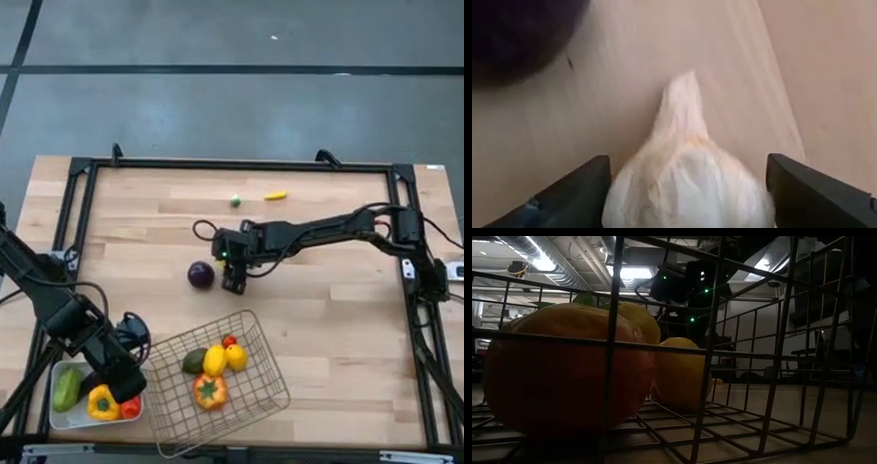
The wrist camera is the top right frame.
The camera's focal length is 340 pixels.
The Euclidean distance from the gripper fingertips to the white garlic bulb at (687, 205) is 3 centimetres.
